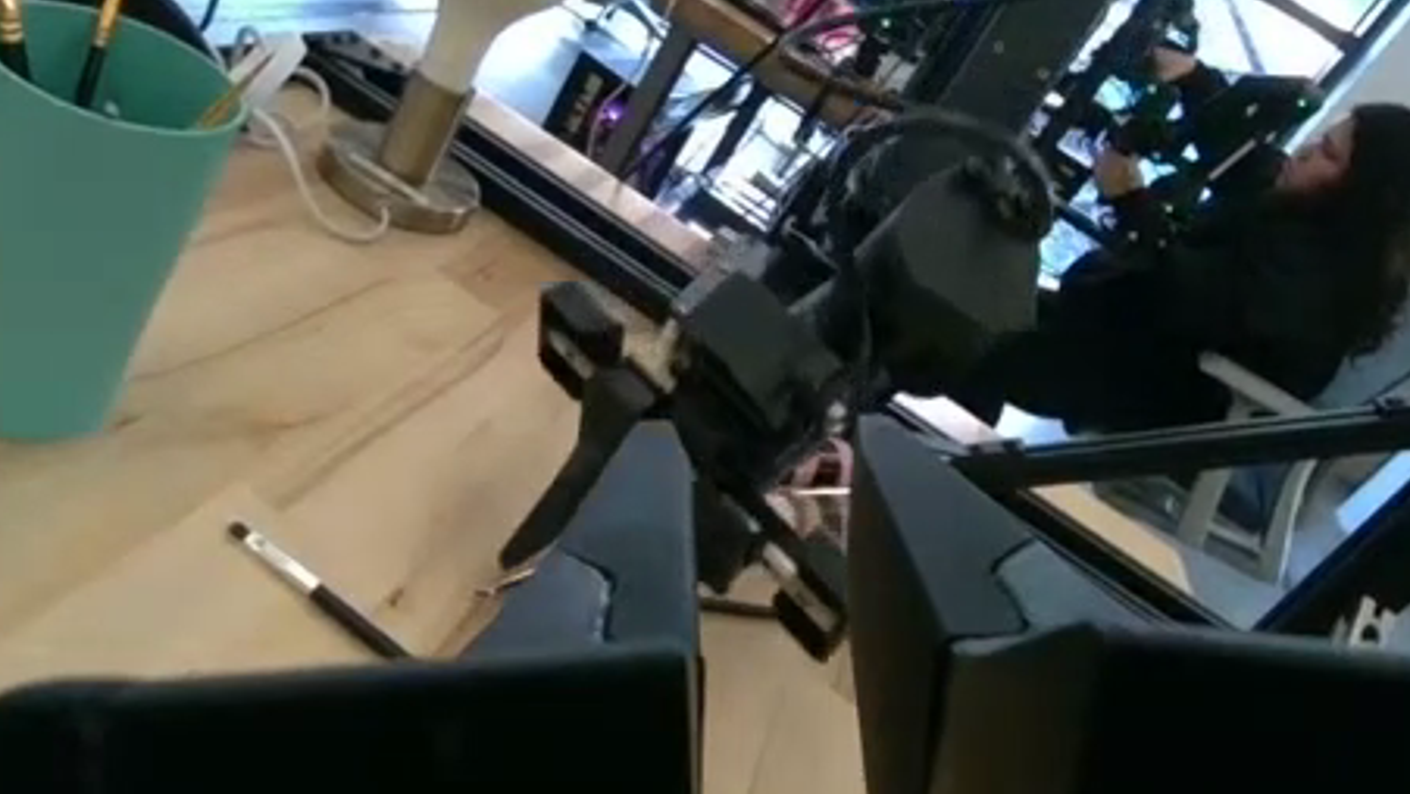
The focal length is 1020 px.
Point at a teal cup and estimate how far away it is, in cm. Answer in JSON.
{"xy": [79, 182], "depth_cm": 28.8}
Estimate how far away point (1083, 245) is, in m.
2.149
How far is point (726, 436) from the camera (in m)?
0.388
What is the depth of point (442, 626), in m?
0.365
